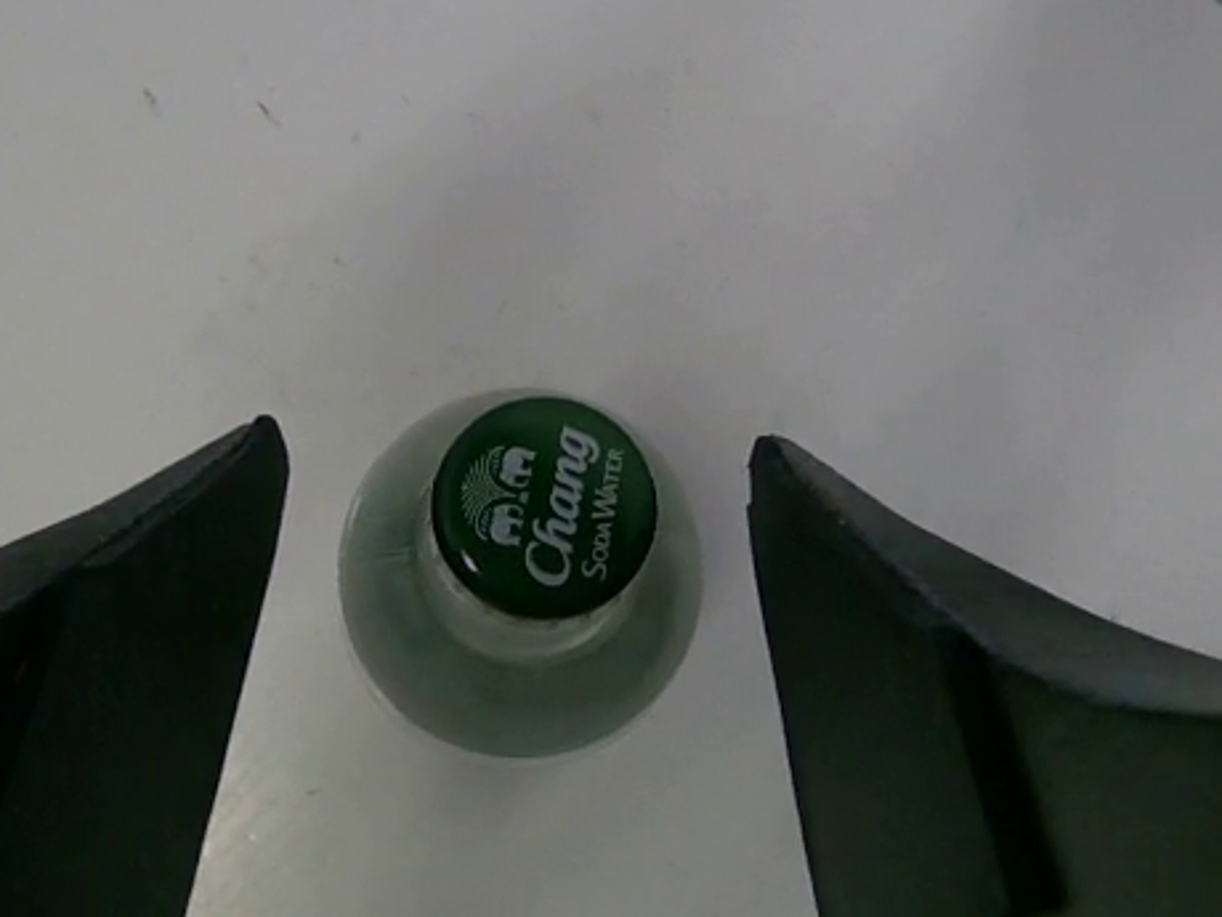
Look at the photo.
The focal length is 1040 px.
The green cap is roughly twenty-six millimetres across.
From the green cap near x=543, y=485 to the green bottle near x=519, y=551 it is eight millimetres.
